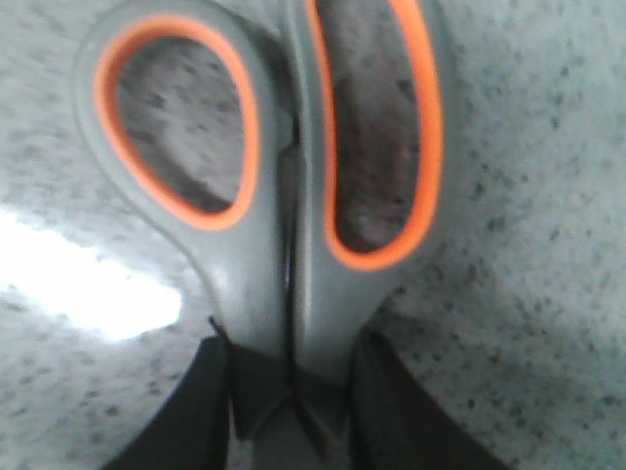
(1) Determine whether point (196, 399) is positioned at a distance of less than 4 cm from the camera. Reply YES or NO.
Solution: NO
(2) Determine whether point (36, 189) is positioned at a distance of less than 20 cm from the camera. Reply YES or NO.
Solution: YES
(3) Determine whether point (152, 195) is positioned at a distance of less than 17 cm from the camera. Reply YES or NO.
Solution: YES
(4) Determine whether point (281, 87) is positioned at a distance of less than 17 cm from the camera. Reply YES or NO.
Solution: YES
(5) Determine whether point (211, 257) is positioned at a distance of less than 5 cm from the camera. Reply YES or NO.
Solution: NO
